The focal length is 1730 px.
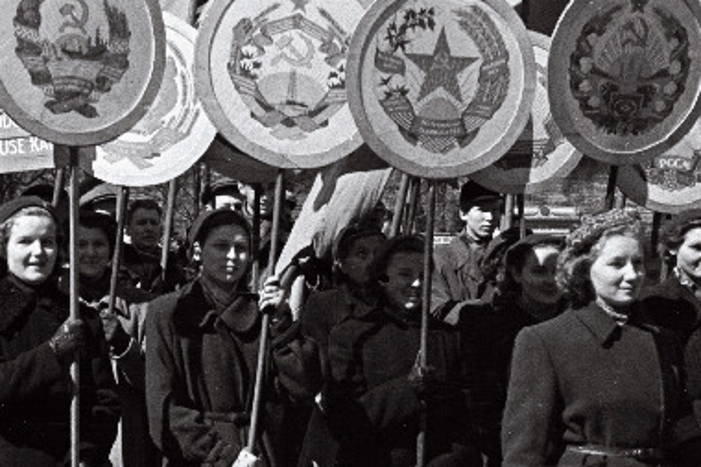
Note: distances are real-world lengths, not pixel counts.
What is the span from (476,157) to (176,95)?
291 cm

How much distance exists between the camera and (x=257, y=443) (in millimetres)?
5865

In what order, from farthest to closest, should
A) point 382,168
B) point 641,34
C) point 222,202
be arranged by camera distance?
point 222,202 > point 382,168 > point 641,34

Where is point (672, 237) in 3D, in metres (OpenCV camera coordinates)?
(1.37, 0.02, 7.43)

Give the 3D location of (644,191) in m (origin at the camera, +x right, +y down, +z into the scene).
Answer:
(1.28, -0.18, 7.61)

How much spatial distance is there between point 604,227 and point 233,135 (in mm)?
1999

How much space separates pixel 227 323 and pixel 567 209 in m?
9.97

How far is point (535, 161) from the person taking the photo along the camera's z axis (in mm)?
8584

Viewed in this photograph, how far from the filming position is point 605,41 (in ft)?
21.9

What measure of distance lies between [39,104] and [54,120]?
0.08 metres

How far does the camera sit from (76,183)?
5.77 meters

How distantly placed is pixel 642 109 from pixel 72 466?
2652 millimetres

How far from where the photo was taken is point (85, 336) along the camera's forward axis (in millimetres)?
5353

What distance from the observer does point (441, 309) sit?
8.24 m

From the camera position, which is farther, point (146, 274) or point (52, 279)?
point (146, 274)

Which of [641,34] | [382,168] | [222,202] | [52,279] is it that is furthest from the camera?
[222,202]

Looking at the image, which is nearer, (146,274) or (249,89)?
(249,89)

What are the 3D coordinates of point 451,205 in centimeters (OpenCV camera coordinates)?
(139, -38, 2414)

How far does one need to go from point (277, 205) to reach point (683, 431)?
1.97m

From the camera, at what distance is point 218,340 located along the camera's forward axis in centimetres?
592

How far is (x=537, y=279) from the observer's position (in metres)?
7.12

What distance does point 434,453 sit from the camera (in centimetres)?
620
